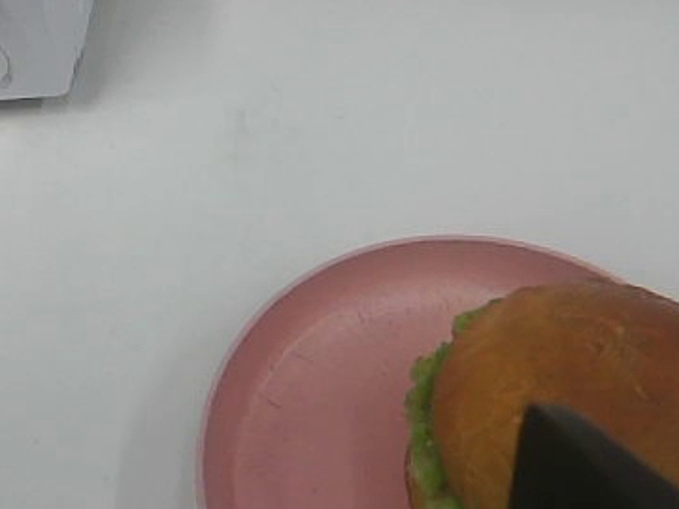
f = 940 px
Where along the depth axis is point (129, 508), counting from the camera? It's roughly 14.7 in from the lens.
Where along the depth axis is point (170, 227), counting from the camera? It's roughly 18.4 in from the lens.
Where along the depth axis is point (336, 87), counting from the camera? It's roughly 20.8 in from the lens.
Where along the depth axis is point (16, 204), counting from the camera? It's roughly 18.9 in from the lens.
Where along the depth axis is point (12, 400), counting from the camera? It's roughly 16.0 in from the lens.
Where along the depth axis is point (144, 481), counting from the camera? It's roughly 14.9 in from the lens.
